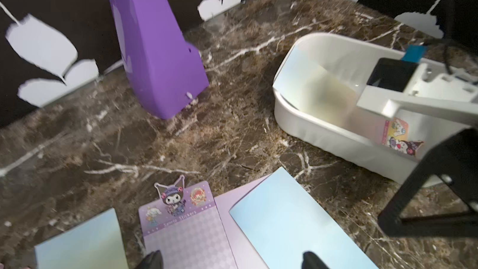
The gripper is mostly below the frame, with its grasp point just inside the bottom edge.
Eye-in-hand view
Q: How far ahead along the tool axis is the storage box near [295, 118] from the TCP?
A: 19 centimeters
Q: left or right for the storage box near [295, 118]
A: right
